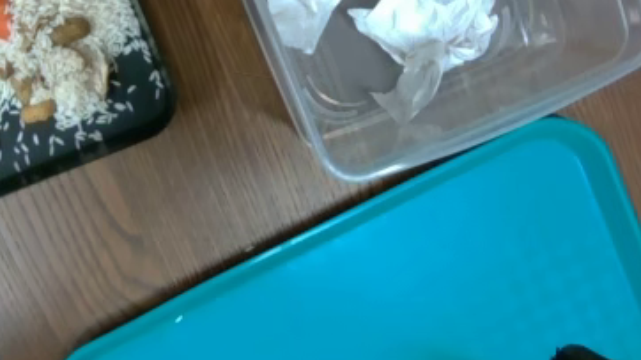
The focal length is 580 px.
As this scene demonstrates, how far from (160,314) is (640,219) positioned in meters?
0.344

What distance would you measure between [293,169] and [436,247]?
0.374 ft

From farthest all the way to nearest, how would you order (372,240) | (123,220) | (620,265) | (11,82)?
(620,265), (372,240), (123,220), (11,82)

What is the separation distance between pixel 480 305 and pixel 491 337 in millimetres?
26

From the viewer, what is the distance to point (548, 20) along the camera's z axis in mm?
381

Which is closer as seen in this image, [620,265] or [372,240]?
[372,240]

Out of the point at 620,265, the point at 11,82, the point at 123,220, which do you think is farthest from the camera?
the point at 620,265

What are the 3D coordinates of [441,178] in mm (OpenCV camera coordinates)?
(81, -1, 397)

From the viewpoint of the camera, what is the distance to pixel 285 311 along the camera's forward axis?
392mm

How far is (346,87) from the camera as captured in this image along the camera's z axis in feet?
1.239

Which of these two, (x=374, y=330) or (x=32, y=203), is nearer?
(x=32, y=203)

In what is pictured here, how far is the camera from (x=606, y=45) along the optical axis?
31.8 centimetres

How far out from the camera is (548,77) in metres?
0.344

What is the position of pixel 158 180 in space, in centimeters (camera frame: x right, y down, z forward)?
(-10.5, 0.0, 36.6)

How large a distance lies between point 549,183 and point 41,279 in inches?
13.74

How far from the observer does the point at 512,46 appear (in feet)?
1.282

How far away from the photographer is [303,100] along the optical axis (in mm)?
279

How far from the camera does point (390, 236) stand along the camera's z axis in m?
0.398

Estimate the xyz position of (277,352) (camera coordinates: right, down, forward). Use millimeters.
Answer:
(-31, 117, 395)

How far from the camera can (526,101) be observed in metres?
0.302

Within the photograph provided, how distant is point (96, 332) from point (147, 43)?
7.55 inches

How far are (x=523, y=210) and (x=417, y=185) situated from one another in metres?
0.082

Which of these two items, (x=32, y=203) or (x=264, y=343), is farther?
(x=264, y=343)
